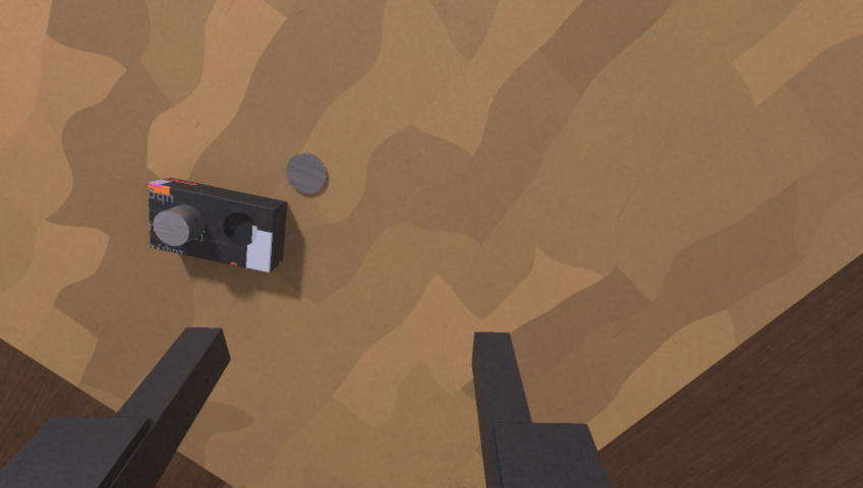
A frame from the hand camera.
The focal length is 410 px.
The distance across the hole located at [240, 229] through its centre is 0.019 m.
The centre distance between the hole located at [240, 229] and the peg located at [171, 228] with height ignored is 0.029 m.
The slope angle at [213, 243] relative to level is 0 degrees.
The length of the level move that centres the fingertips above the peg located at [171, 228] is 0.117 m.
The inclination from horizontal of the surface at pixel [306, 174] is 0 degrees.
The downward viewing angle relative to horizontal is 71 degrees.
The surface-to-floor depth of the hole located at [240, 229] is 0.005 m.
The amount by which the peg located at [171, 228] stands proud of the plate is 0.013 m.
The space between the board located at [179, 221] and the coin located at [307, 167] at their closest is 0.010 m.
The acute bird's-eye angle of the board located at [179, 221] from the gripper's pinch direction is 10 degrees.
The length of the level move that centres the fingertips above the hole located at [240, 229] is 0.088 m.
